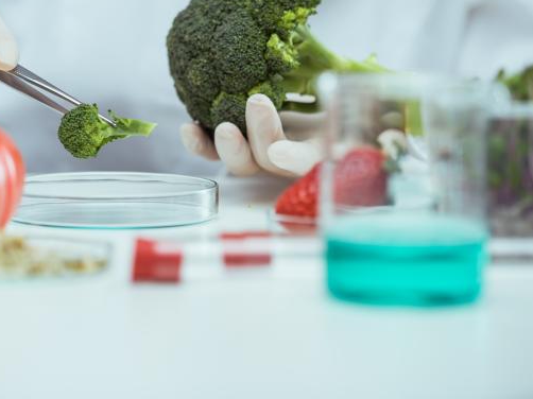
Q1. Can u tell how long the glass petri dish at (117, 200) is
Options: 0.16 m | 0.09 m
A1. 0.09 m

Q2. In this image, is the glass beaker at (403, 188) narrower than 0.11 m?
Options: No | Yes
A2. Yes

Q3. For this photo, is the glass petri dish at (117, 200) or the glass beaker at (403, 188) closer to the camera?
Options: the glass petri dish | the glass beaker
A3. the glass beaker

